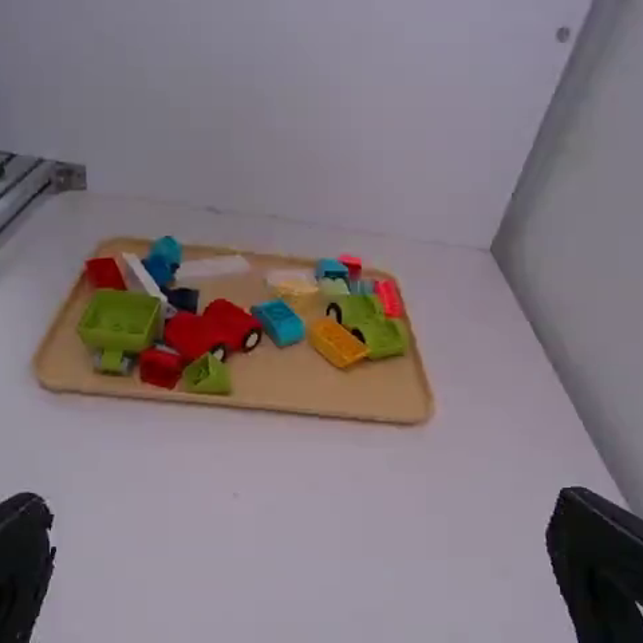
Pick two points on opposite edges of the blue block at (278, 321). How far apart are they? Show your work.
Physical span ≈ 3.7 cm
Opposite edges: (265, 332), (291, 311)
Span in pixels = √((291 − 265)² + (332 − 311)²) = 33 px
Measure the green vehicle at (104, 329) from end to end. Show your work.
Physical span ≈ 6.8 cm
Opposite edges: (78, 326), (153, 337)
Span in pixels = √((153 − 78)² + (337 − 326)²) = 76 px
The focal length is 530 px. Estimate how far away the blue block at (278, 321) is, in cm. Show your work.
Depth = focal length × physical span ÷ span in pixels = 530 × 3.7 ÷ 33 = 59.4 cm
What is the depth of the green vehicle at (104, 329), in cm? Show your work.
Depth = focal length × physical span ÷ span in pixels = 530 × 6.8 ÷ 76 = 47.4 cm
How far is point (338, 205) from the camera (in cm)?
79.1
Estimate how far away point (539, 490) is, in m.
0.463
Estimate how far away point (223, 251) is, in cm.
68.5
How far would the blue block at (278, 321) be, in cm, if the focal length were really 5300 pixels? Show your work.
Depth = focal length × physical span ÷ span in pixels = 5300 × 3.7 ÷ 33 = 594.2 cm
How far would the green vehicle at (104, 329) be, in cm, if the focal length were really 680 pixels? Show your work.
Depth = focal length × physical span ÷ span in pixels = 680 × 6.8 ÷ 76 = 60.8 cm
